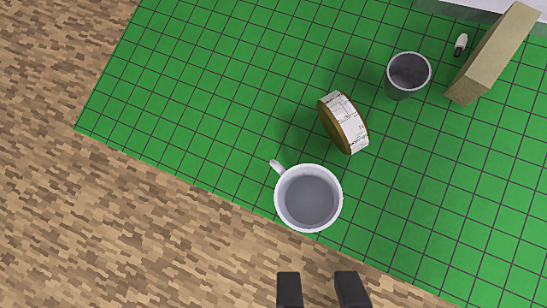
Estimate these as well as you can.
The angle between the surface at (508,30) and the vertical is 90°.
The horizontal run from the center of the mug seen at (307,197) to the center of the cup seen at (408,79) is 21.0 cm.
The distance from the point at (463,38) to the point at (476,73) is 9.5 cm.
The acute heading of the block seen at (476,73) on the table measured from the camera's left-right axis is 53°.
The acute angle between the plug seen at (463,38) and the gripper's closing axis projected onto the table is 66°.
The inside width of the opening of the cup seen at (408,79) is 5.0 cm.
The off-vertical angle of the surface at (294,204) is 90°.
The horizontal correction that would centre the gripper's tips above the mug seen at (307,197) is 4.4 cm.
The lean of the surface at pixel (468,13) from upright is 0°.
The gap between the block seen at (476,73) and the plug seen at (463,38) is 1.2 cm.
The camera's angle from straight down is 13°.
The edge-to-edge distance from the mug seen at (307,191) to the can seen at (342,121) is 3.7 cm.
